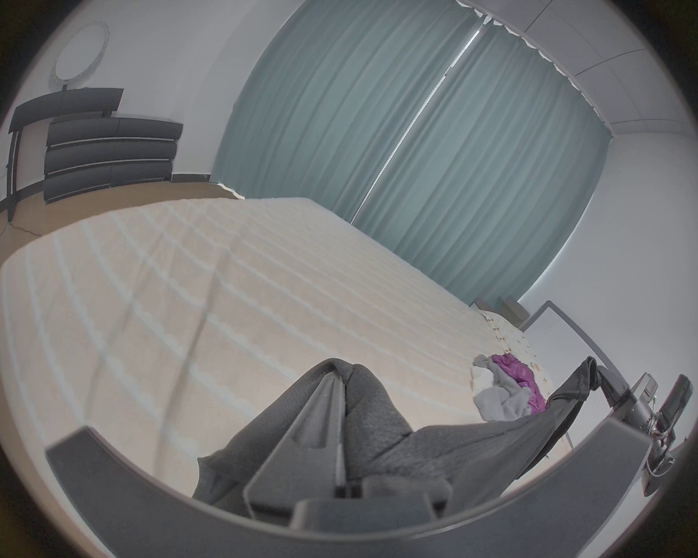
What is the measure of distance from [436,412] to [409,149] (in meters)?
1.52

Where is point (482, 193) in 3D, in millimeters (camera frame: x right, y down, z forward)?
(1012, -650, 1158)

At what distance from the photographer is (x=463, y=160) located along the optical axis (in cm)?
110.6

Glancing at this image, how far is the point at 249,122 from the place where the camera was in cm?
131.8

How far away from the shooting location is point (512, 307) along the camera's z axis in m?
1.32

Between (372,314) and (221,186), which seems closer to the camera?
(372,314)

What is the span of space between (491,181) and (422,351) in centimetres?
142.8

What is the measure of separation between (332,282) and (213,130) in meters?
2.07

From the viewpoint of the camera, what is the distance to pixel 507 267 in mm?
1327

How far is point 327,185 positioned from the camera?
1415mm

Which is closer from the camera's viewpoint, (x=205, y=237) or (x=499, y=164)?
(x=205, y=237)

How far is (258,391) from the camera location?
0.20 metres

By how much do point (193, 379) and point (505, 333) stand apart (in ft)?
4.72

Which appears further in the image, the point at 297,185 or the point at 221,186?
the point at 221,186

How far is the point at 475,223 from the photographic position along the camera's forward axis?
4.138 feet

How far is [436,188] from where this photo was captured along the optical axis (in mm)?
1239

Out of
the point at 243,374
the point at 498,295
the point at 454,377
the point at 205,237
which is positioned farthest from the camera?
the point at 498,295

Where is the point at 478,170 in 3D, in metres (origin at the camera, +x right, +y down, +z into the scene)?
(0.965, -0.803, 1.103)

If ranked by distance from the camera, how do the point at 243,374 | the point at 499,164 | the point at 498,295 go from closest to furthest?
the point at 243,374 < the point at 499,164 < the point at 498,295

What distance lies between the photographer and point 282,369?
24.9cm

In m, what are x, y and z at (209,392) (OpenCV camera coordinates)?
(-0.164, 0.135, 0.169)

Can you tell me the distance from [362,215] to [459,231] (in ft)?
2.55

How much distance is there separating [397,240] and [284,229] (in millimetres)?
1039
